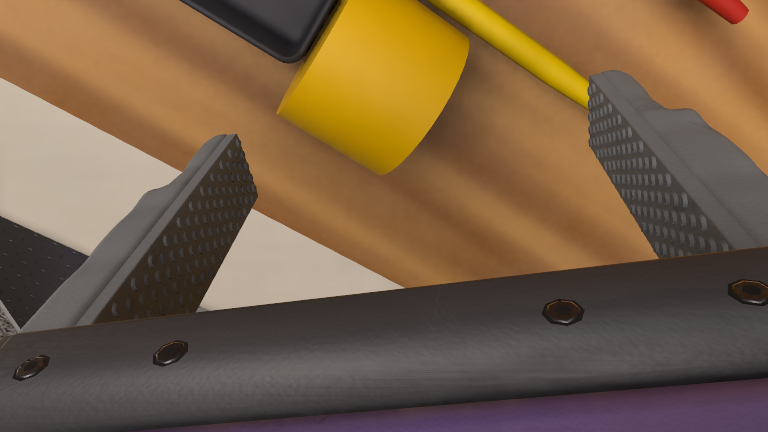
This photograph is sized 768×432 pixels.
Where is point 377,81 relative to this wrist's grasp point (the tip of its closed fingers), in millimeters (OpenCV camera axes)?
(-11, -25, 25)

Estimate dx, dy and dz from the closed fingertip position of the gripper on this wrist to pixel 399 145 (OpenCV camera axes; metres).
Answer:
(-0.003, -0.003, 0.038)

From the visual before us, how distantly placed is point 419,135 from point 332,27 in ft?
0.17

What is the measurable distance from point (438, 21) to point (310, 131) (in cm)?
6.7

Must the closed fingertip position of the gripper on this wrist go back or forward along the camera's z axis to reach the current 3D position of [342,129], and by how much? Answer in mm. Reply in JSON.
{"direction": "forward", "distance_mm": 37}

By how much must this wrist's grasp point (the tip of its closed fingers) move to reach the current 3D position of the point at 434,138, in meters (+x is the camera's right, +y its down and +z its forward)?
(0.017, -0.015, 0.110)

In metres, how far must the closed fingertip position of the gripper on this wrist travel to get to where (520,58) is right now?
0.09

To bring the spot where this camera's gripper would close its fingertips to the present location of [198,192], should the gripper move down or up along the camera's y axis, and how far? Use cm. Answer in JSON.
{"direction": "down", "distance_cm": 1.8}

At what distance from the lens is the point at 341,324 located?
0.241 ft

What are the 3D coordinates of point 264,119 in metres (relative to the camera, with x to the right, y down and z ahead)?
(-0.060, -0.048, 0.286)

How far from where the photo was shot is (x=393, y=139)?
0.22m

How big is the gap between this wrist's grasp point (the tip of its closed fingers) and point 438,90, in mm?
39

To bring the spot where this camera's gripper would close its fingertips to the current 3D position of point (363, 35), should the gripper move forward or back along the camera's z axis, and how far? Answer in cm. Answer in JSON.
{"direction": "forward", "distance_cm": 2.0}

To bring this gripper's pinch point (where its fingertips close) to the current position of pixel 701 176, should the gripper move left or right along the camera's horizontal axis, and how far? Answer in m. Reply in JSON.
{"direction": "right", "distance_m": 0.051}

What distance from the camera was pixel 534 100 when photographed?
11.23 inches

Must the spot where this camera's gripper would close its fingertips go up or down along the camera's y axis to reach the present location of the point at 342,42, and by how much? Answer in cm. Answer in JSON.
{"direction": "up", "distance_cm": 3.7}

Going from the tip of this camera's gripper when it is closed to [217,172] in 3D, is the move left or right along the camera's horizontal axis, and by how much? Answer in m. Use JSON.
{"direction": "left", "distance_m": 0.058}

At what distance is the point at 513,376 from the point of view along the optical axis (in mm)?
61

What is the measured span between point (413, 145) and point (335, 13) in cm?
6.3

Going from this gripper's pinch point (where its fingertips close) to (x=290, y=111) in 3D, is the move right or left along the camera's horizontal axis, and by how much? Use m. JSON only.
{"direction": "left", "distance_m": 0.045}
